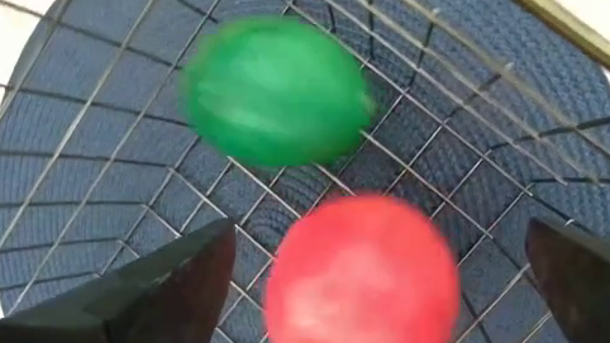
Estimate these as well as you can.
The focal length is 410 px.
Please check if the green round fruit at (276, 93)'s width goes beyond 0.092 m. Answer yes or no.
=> no
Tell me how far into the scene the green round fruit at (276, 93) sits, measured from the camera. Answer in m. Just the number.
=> 0.142
